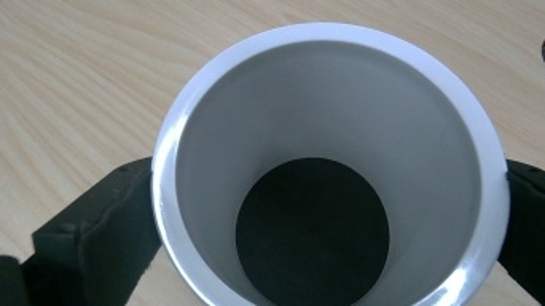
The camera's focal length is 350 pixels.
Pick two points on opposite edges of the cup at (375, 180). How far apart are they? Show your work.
Physical size ≈ 8.0 cm
Edge pixels: (153, 177), (507, 183)
Size in pixels = √((507 − 153)² + (183 − 177)²) = 354 px
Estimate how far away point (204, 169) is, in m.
0.098
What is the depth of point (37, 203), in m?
0.181
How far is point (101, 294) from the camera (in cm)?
6.4
